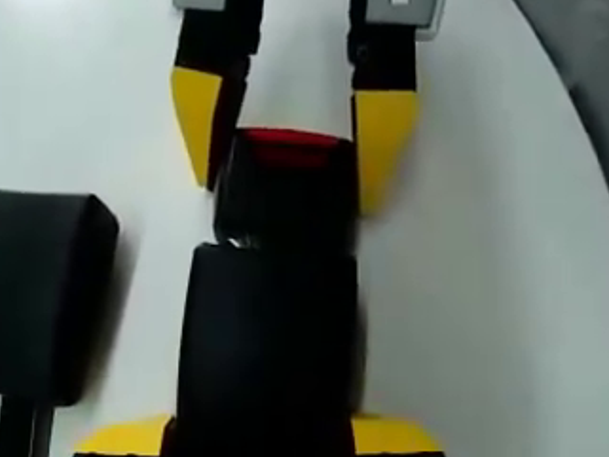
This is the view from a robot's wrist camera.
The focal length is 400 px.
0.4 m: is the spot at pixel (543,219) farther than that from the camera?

No

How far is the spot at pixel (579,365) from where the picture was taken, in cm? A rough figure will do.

Roughly 14 cm

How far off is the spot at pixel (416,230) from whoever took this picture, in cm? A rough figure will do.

Roughly 16 cm

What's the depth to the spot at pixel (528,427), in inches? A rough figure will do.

Roughly 5 in

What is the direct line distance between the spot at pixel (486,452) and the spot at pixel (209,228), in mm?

Roughly 138 mm

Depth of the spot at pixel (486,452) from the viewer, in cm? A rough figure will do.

Roughly 12 cm

